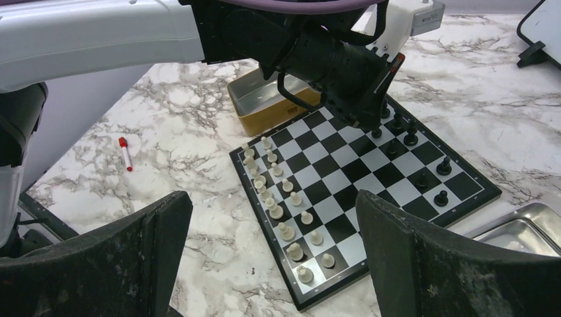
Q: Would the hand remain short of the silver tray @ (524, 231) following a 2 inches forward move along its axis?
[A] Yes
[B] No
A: [A]
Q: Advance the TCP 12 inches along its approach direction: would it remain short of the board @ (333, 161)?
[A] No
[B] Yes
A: [A]
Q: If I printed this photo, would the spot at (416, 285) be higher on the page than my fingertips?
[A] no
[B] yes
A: [A]
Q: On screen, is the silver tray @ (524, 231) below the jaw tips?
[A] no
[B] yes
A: [B]
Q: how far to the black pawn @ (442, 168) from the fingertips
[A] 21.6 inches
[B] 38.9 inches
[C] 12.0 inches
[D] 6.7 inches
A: [C]
